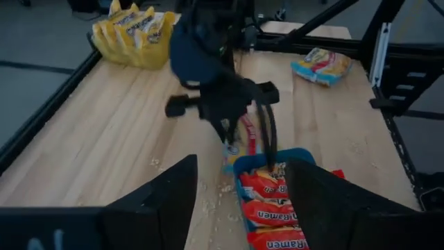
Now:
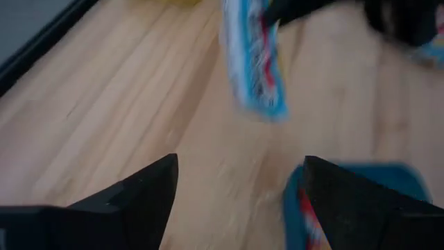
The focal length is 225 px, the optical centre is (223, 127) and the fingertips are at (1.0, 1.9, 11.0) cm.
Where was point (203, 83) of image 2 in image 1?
[173, 122]
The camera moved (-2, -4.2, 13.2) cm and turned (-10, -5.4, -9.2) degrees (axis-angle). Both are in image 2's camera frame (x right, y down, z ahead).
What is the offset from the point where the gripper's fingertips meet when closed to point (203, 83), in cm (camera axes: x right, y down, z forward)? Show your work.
In image 1: (173, 122)
Lens distortion: small
With the camera's turn undone = (173, 122) rotated by (10, 5.4, 9.2) degrees = (199, 76)
Parallax in y = 76 - 83 = -7 px, too small to triangulate
Estimated depth: about 34.7 cm
Right of the camera = (x - centre x) * depth / focal length = (203 - 223) * 34.7 / 225 = -3.1 cm
Down from the camera = (y - centre y) * depth / focal length = (83 - 127) * 34.7 / 225 = -6.8 cm
Offset = (right, down, depth) - fingertips = (-3.1, -6.8, 34.7) - (1.0, 1.9, 11.0) = (-4.1, -8.7, 23.7) cm
If I closed now, would that point be between the fingertips? no
